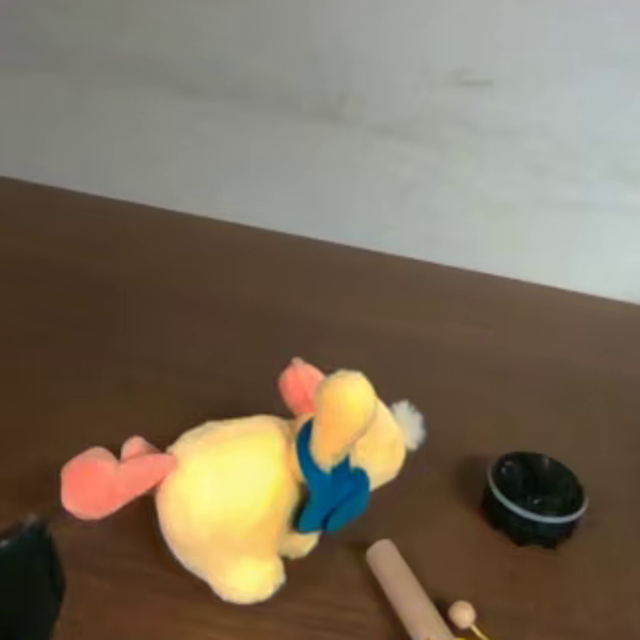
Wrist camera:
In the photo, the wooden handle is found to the right of the gripper.
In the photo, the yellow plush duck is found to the left of the gripper.
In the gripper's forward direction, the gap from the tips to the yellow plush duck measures 5.5in.
